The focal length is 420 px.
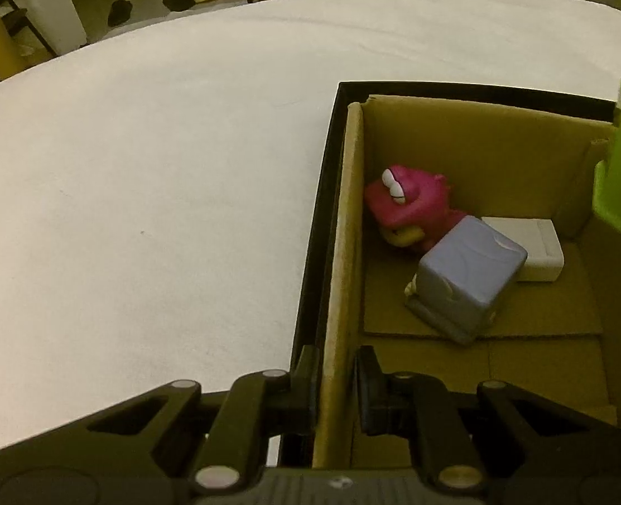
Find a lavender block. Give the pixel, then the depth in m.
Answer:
(468,283), 0.180 m

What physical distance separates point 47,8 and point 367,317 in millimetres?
1777

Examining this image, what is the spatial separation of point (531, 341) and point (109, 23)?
2.118 meters

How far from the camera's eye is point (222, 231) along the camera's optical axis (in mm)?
284

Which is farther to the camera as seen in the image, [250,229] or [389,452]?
[250,229]

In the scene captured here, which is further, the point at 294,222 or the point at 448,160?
the point at 294,222

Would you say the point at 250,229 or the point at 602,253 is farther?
the point at 250,229

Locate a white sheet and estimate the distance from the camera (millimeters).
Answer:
[123,219], 305 millimeters

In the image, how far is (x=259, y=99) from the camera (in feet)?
1.198

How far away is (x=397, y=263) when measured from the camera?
9.32 inches

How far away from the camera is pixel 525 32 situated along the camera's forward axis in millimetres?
398

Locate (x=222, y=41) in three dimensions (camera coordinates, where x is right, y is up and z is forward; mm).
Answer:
(-109, 254, 445)

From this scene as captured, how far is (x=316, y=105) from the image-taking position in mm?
349

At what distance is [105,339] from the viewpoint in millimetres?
248

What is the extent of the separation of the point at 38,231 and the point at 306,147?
0.825 feet

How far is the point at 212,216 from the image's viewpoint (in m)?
0.293

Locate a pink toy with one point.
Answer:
(410,207)

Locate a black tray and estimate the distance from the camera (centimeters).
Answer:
(323, 219), 25.7 centimeters

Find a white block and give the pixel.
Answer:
[533, 246]

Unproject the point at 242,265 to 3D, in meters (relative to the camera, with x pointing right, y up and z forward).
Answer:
(-0.044, -0.008, 0.266)

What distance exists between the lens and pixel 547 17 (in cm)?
41.5

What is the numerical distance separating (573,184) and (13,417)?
0.399 metres
